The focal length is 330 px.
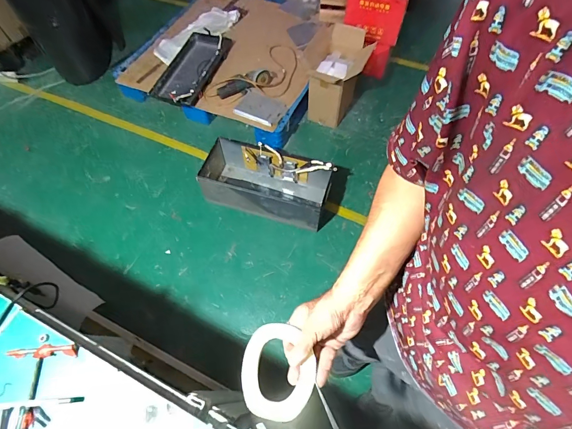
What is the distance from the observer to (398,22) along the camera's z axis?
1.856 m

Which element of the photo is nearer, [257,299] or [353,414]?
[353,414]

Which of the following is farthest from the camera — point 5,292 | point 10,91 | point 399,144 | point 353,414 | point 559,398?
point 10,91

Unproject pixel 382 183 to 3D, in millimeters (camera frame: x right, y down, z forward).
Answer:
(131, -43, 449)

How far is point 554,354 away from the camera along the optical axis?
0.669 feet

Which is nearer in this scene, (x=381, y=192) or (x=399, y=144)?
(x=399, y=144)

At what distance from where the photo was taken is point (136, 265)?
1.432 metres

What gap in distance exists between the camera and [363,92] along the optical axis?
1993 mm

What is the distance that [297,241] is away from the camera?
5.016ft

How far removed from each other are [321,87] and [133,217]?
3.834 feet

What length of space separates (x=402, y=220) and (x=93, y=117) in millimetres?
1907

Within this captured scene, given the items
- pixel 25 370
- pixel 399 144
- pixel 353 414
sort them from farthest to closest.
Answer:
pixel 353 414 > pixel 25 370 > pixel 399 144

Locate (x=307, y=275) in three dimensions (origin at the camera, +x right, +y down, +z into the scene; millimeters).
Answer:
(94, 271, 1444)

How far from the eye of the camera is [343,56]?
1.779m

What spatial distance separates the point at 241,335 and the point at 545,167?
1267 mm

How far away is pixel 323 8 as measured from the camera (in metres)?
2.013

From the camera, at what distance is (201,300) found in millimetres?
1387

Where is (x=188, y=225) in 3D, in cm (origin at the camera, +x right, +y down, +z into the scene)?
(-45.9, 5.3, 152.7)

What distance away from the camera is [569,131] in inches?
6.83

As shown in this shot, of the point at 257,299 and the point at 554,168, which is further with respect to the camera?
the point at 257,299

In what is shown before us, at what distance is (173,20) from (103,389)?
2075 millimetres

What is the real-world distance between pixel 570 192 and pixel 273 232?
4.510 ft

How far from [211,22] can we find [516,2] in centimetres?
218.0
